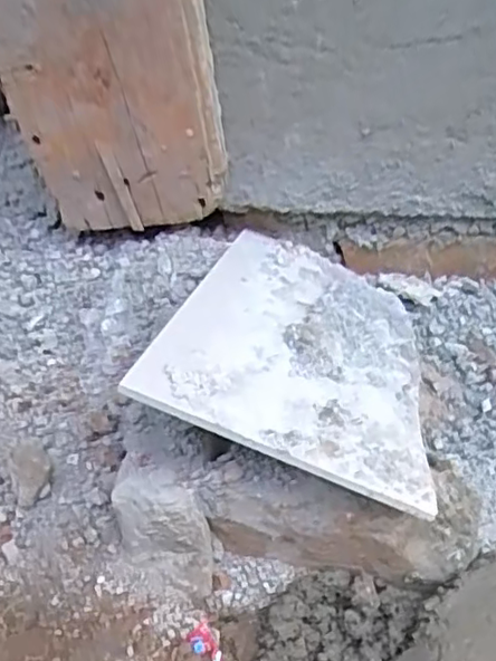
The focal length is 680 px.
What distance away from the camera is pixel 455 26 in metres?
0.59

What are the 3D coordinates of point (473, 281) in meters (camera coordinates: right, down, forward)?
(0.249, -0.050, 0.756)

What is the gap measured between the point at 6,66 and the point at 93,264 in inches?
7.72

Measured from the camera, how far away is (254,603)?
54.0cm

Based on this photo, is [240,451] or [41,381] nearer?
[240,451]

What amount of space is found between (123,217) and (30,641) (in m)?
0.42

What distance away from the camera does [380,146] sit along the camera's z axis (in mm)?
665

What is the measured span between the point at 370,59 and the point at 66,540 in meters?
0.48

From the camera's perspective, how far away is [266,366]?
0.54m

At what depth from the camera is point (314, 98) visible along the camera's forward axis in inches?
25.38

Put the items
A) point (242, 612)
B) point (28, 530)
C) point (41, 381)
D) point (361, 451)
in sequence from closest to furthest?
point (361, 451) < point (242, 612) < point (28, 530) < point (41, 381)

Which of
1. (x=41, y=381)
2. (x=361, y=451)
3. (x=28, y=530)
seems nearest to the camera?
(x=361, y=451)

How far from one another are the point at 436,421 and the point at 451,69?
1.007ft

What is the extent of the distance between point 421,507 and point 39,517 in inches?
13.91

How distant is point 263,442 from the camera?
1.511 ft

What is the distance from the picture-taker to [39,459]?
62.3 cm

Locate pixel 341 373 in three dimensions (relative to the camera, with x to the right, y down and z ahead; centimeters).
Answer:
(7.8, 3.8, 56.8)

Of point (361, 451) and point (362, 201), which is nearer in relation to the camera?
point (361, 451)

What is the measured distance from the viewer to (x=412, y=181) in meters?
0.69

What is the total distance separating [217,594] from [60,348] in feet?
1.05

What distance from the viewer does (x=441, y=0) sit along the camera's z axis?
572 mm

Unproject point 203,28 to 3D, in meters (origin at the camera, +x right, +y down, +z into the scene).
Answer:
(-0.032, -0.231, 0.591)

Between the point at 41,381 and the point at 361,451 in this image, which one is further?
the point at 41,381
